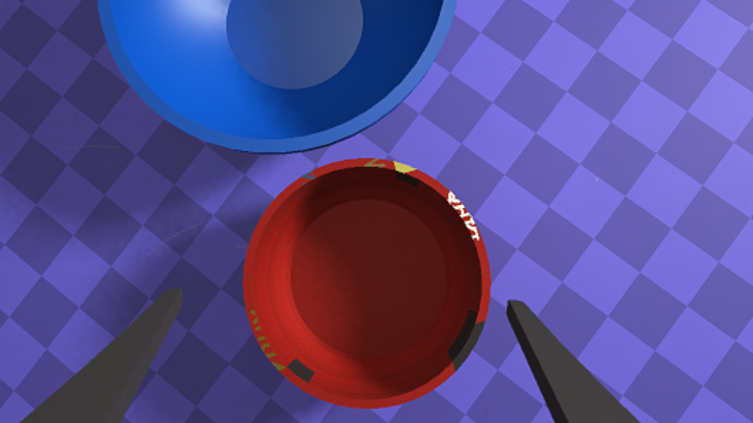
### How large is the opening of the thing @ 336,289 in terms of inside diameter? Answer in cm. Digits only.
7.1

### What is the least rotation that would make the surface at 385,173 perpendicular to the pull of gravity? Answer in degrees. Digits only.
82

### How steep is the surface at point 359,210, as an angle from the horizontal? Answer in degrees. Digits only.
0

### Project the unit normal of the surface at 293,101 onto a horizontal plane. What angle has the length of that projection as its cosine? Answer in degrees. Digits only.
51

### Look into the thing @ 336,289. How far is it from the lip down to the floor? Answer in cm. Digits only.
2.8

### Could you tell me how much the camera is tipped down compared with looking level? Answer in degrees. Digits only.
86

